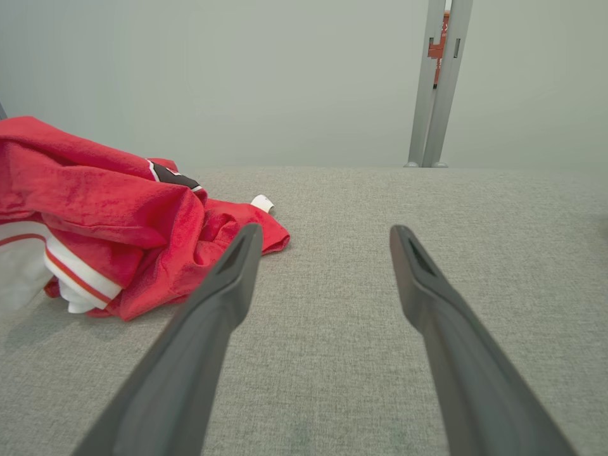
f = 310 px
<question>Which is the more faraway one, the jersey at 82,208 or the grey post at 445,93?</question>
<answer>the grey post</answer>
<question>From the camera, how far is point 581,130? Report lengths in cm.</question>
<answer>63.7 cm</answer>
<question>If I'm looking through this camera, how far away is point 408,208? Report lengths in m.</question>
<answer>0.315 m</answer>
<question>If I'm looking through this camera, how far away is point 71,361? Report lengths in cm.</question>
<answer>20.8 cm</answer>
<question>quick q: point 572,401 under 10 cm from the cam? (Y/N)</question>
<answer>N</answer>
